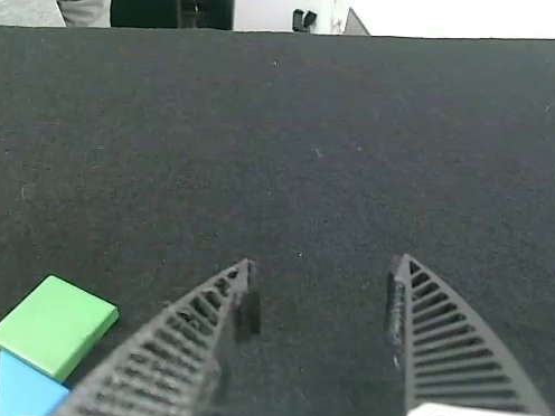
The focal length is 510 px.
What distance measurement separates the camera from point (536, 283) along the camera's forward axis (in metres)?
0.23

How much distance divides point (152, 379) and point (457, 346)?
0.190 ft

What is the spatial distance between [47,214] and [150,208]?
0.152ft

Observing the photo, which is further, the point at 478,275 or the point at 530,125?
the point at 530,125

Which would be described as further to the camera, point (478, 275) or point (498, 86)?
point (498, 86)

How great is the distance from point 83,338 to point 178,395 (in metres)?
0.12

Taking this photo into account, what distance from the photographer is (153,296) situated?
0.705 ft

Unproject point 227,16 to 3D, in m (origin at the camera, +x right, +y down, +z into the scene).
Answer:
(-0.106, -0.410, 1.077)

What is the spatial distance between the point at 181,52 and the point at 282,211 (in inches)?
6.16

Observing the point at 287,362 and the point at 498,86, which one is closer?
the point at 287,362

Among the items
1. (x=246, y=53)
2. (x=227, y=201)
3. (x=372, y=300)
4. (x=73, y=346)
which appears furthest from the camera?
(x=246, y=53)

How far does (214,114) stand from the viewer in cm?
29.8

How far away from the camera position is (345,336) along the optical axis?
0.21 meters

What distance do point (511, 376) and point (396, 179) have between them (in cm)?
18.7

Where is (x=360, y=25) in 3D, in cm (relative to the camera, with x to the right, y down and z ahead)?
(13.5, -29.5, 80.7)

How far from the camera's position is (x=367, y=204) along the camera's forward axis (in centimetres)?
25.6

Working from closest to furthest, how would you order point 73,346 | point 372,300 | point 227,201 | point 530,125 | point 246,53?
point 73,346
point 372,300
point 227,201
point 530,125
point 246,53

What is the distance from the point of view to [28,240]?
23.1cm

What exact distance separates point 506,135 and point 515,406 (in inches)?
9.83

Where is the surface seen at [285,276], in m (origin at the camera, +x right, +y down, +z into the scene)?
(0.004, 0.030, 0.225)

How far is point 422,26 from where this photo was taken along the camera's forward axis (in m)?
0.69

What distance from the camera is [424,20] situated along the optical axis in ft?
2.25

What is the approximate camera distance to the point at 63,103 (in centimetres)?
29.7
